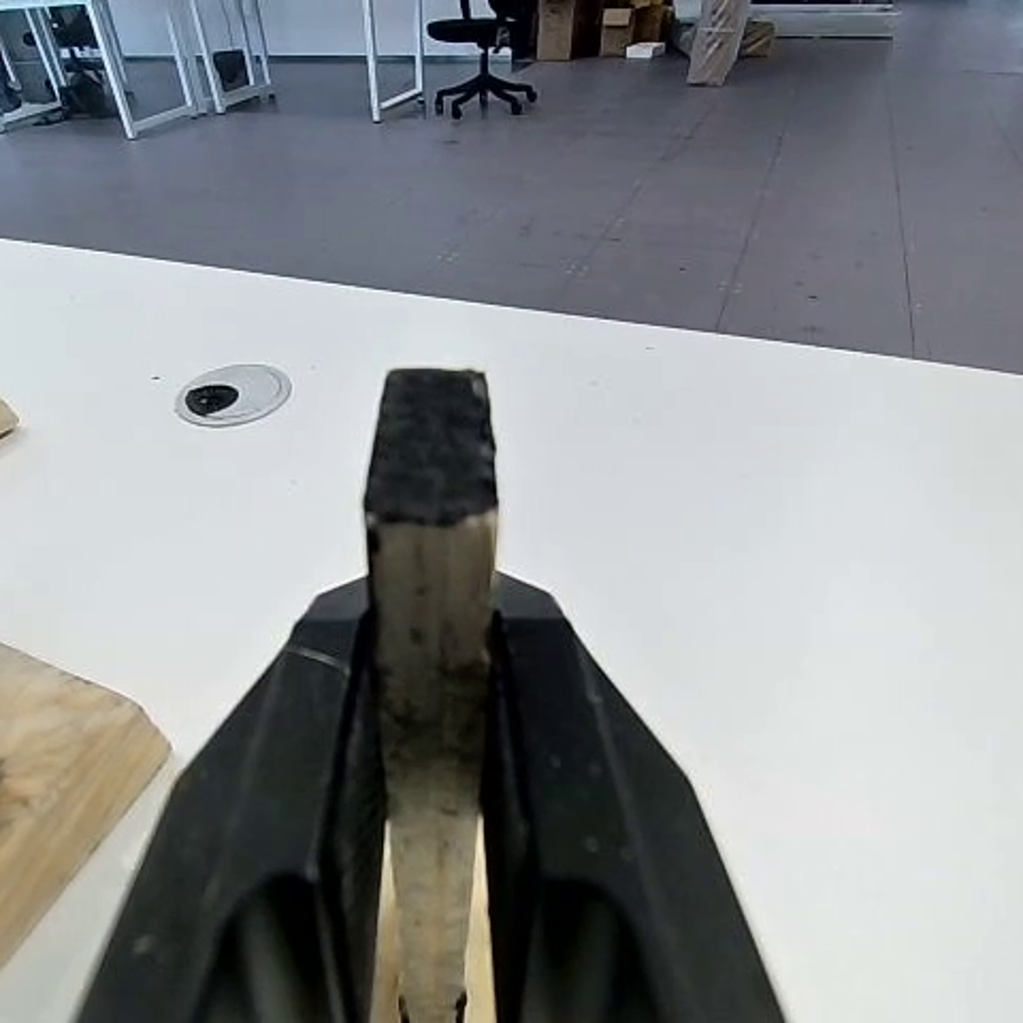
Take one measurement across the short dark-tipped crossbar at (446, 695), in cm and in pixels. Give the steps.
True span ≈ 1.2 cm
Endpoints: (380, 695), (486, 695)
Span in pixels = 486 − 380 = 106 px
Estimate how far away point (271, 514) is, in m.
0.26
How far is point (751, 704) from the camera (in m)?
0.19
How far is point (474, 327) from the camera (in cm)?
37.4
